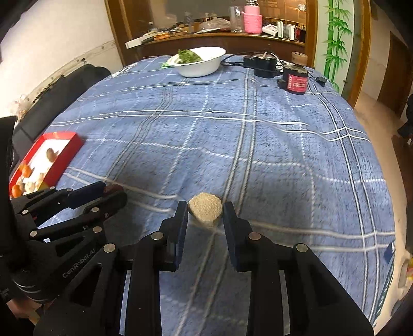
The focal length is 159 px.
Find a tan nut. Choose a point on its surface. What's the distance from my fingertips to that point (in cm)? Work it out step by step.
Where the fingertips would meet: pixel (205, 212), depth ≈ 12.9 cm
Tan nut: pixel (205, 211), depth ≈ 11.1 cm
Ahead = object depth - fingertip depth = 11.1 - 12.9 = -1.8 cm
Right of the fingertips ≈ 0.0 cm
Down from the fingertips ≈ -0.6 cm
Straight-line distance = √(ahead² + right² + down²) = √((-1.8)² + 0.0² + (-0.6)²) = 1.9 cm
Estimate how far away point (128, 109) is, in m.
0.28
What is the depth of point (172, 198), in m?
0.15
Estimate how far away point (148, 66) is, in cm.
47.8
